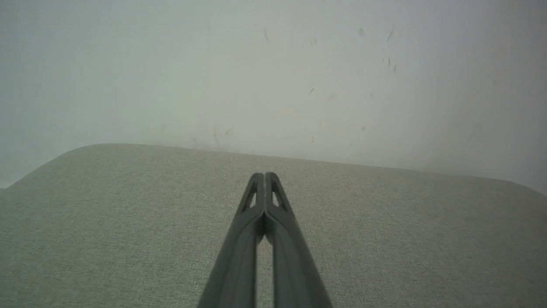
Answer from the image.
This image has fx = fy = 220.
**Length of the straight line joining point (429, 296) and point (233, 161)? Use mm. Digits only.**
306

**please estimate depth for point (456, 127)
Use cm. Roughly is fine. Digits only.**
53

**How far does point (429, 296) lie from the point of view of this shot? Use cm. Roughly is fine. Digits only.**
19

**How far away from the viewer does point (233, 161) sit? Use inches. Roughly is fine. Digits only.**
15

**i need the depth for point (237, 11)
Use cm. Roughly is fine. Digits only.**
41

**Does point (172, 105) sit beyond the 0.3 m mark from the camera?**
Yep

